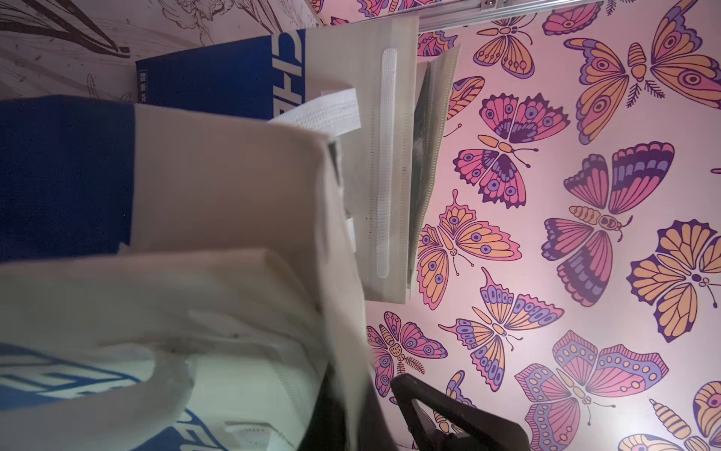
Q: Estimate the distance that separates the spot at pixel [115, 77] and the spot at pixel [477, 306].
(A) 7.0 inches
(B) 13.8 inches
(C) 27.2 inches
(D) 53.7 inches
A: C
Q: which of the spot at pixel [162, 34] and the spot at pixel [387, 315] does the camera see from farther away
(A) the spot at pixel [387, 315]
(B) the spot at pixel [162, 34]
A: A
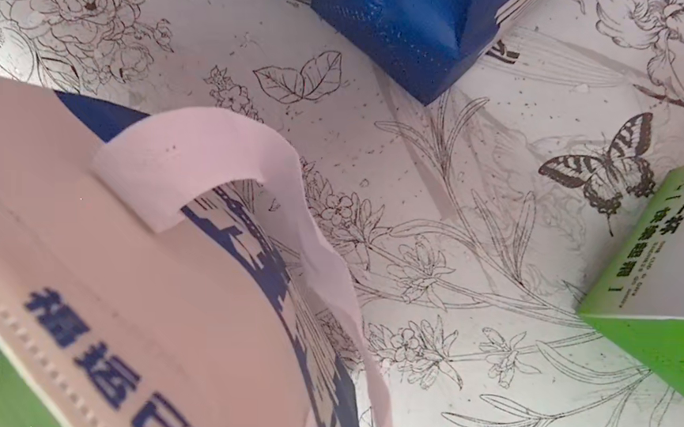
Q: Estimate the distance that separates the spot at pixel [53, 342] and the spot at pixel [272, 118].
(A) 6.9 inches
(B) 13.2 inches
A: B
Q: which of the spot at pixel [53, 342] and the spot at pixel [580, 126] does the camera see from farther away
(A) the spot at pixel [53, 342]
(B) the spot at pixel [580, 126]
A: B
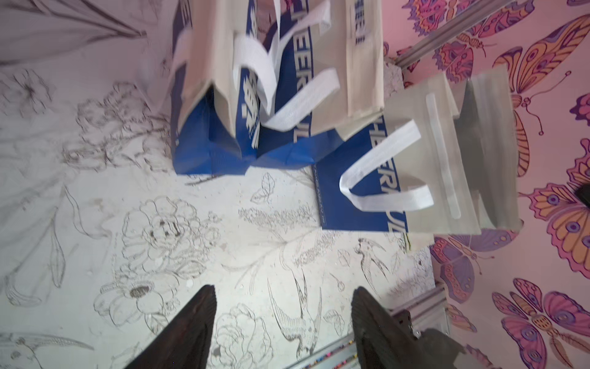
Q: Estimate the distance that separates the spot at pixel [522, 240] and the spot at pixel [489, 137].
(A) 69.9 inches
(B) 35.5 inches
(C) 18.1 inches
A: C
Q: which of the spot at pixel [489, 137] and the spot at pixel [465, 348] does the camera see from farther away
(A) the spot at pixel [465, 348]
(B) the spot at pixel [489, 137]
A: A
